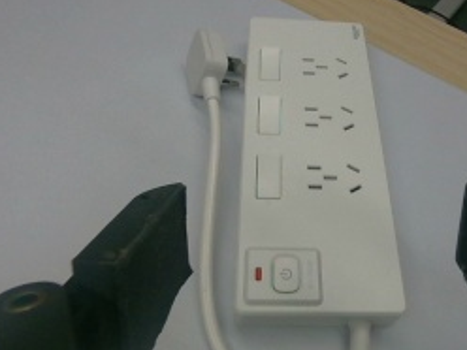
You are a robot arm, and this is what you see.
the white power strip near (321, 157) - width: 8.3 cm
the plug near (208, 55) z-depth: 26.0 cm
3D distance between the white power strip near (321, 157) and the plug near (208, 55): 9.8 cm
